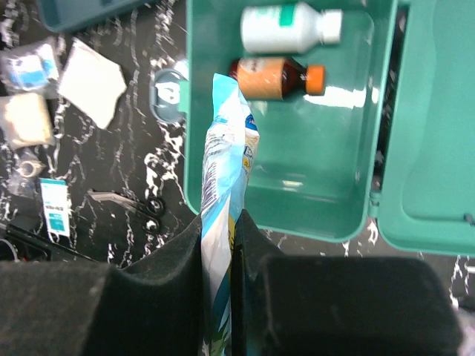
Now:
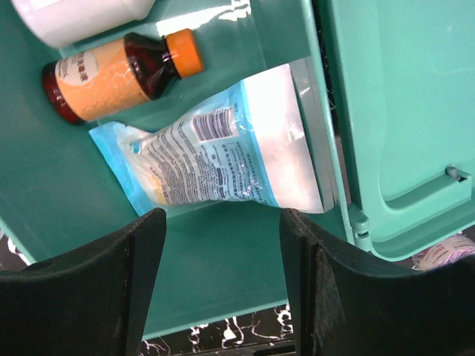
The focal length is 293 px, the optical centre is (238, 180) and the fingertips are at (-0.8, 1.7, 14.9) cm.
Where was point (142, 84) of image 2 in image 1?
[282, 85]
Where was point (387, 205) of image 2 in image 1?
[405, 211]
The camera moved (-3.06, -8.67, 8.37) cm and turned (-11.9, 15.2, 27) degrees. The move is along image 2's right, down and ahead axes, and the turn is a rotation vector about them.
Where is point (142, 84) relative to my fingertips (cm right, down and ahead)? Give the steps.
In image 1: (282, 85)
Lens distortion: small
With the camera's turn undone = (282, 85) rotated by (11.9, -15.2, -27) degrees = (138, 19)
Disparity in y = 19 - 84 = -65 px
Pixels from centre = 19 - 180 = -161 px
Depth = (focal length · move down - pixels from centre · move ahead) / disparity = (293 · (-8.67) - (-161) · 8.37) / (-65) = (-2540.31 - (-1347.57)) / (-65) = -1192.74 / (-65) = 18.3 cm
Right of the camera = (x - centre x) · depth / focal length = (142 - 238) · 18.3 / 293 = -6.0 cm
Down from the camera = (y - centre y) · depth / focal length = (84 - 180) · 18.3 / 293 = -6.0 cm
Offset = (right, down, depth) - fingertips = (-6.0, -6.0, 18.3) - (-0.8, 1.7, 14.9) = (-5.2, -7.7, 3.4) cm
Between the fingers? no
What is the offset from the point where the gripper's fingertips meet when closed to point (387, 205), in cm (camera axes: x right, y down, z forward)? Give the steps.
In image 1: (405, 211)
Lens distortion: small
With the camera's turn undone = (405, 211) rotated by (11.9, -15.2, -27) degrees = (301, 96)
Disparity in y = 96 - 205 = -109 px
Pixels from centre = 96 - 180 = -84 px
Depth = (focal length · move down - pixels from centre · move ahead) / disparity = (293 · (-8.67) - (-84) · 8.37) / (-109) = (-2540.31 - (-703.08)) / (-109) = -1837.23 / (-109) = 16.9 cm
Right of the camera = (x - centre x) · depth / focal length = (387 - 238) · 16.9 / 293 = 8.6 cm
Down from the camera = (y - centre y) · depth / focal length = (205 - 180) · 16.9 / 293 = 1.4 cm
Offset = (right, down, depth) - fingertips = (8.6, 1.4, 16.9) - (-0.8, 1.7, 14.9) = (9.4, -0.3, 2.0) cm
Between the fingers? no
